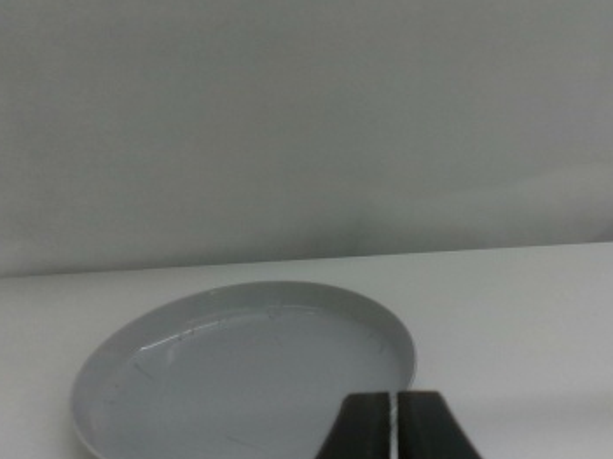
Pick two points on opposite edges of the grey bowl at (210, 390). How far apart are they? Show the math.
Physical size ≈ 18.2 cm
Edges: (73, 420), (414, 363)
Size in the image = sqrt((414 - 73)^2 + (420 - 363)^2) = 346 px
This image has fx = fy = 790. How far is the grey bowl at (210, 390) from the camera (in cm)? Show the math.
Distance from the camera = focal length * physical size / size in the image = 790 * 18.2 / 346 = 41.6 cm
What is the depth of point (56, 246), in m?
0.591
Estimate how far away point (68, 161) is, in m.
0.562
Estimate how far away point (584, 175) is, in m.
0.615
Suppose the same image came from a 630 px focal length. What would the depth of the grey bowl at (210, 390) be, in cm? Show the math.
Distance from the camera = focal length * physical size / size in the image = 630 * 18.2 / 346 = 33.1 cm
